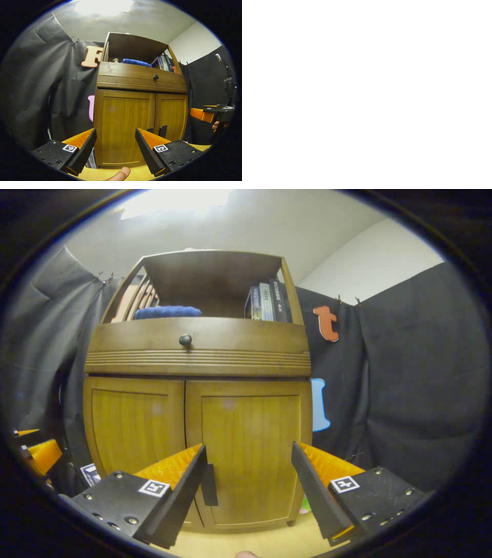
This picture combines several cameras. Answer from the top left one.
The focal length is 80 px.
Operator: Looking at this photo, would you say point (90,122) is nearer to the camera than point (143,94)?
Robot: No
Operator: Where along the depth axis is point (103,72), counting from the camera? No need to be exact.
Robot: 338 millimetres
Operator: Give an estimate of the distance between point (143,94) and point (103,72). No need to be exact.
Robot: 204 millimetres
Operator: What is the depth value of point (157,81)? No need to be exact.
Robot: 367 millimetres
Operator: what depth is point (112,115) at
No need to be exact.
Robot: 305 millimetres
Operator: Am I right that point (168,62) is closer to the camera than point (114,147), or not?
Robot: No
